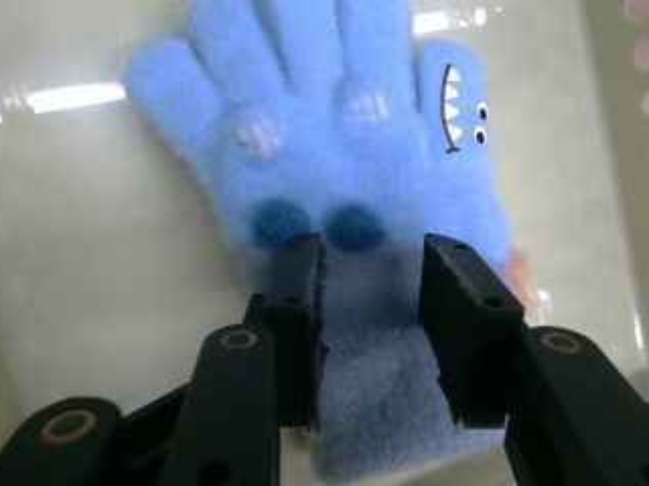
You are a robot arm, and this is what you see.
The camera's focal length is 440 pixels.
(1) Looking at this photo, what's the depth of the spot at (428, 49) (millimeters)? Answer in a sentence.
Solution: The photo places the spot at (428, 49) at a depth of 120 mm.
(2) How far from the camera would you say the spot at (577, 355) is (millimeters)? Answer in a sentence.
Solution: From the lens, the spot at (577, 355) is about 63 mm away.
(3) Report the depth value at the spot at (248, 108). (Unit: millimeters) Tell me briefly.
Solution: The spot at (248, 108) is at a depth of 105 mm.
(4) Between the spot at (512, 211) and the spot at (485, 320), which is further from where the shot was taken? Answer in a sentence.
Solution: Of the pair the spot at (485, 320) and the spot at (512, 211), the one farther out is the spot at (512, 211).
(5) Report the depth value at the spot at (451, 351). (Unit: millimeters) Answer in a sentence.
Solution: The z-distance from the camera to the spot at (451, 351) is 79 mm.
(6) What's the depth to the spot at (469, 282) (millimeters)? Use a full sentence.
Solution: The distance from the camera to the spot at (469, 282) comes out to 75 mm.
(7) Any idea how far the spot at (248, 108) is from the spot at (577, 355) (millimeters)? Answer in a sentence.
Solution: The straight-line distance between the spot at (248, 108) and the spot at (577, 355) is 84 mm.
